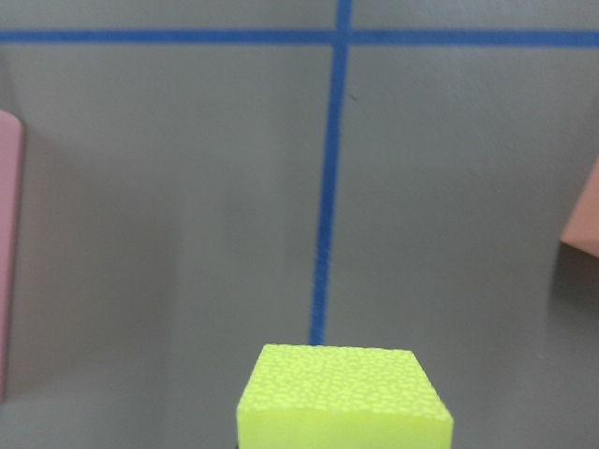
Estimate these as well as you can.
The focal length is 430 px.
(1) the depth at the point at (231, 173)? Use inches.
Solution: ~11.8 inches
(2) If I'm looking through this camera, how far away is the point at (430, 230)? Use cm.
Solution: ~27.3 centimetres
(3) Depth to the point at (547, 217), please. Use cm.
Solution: ~25.9 centimetres
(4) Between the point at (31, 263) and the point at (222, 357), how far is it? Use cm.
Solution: ~17.0 centimetres
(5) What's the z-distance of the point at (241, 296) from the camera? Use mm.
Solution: ~298 millimetres
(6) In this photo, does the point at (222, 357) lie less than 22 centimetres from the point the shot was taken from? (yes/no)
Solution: no
